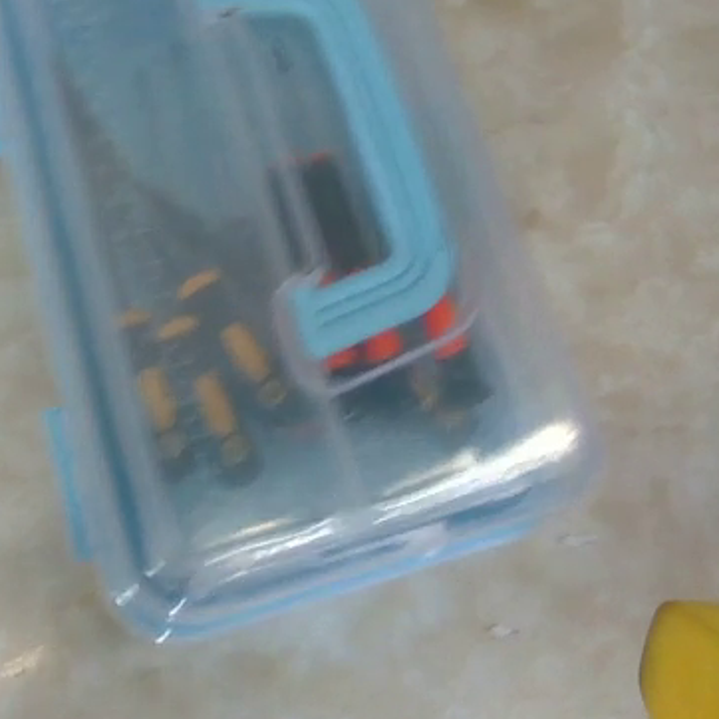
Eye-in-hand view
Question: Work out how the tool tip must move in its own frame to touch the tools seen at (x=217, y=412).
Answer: Left: 1.1 cm, down: 5.5 cm, forward: 14.6 cm.

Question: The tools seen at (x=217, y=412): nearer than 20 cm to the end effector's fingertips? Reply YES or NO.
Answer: YES.

